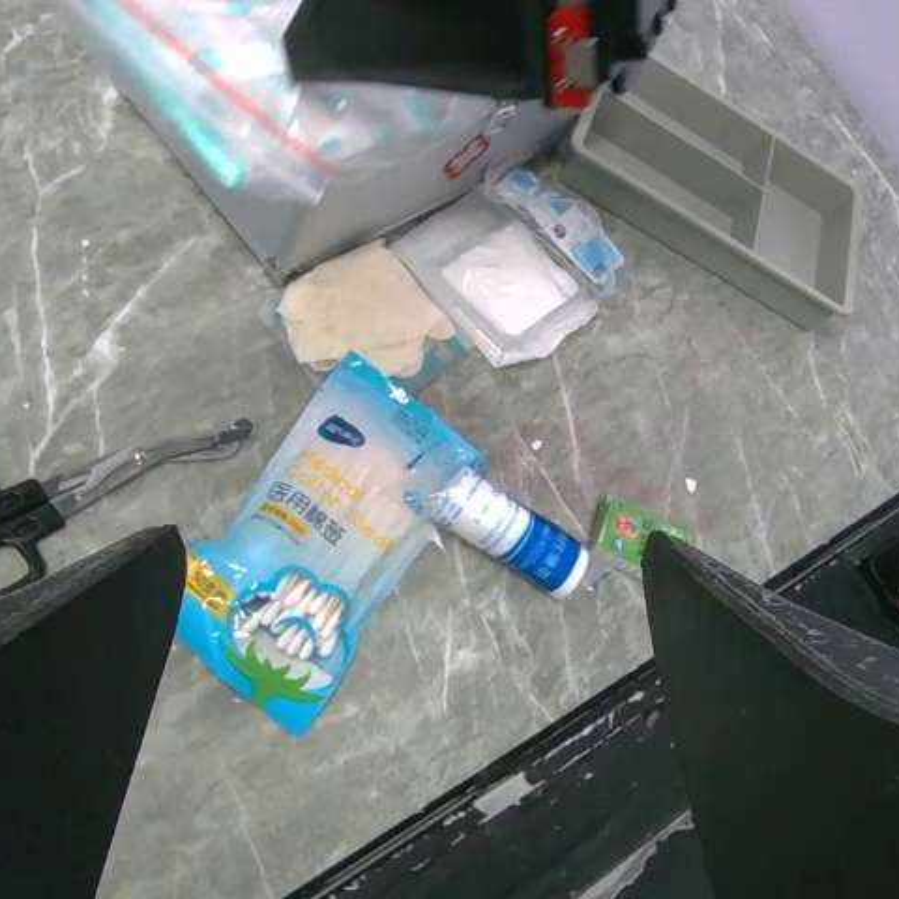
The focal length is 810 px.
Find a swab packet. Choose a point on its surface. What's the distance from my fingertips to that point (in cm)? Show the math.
Where the fingertips would meet: pixel (410, 549), depth ≈ 14.9 cm
Swab packet: pixel (294, 579), depth ≈ 36.7 cm
Forward = object depth − fingertip depth = 36.7 − 14.9 = 21.8 cm
Right of the fingertips ≈ -6.1 cm
Down from the fingertips ≈ 3.9 cm
Total distance = √(forward² + right² + down²) = √(21.8² + (-6.1)² + 3.9²) = 23.0 cm
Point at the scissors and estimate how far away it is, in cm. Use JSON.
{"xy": [23, 514], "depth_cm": 34.8}
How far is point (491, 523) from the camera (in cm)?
40.1
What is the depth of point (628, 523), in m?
0.447
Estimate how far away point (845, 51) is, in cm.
78.6
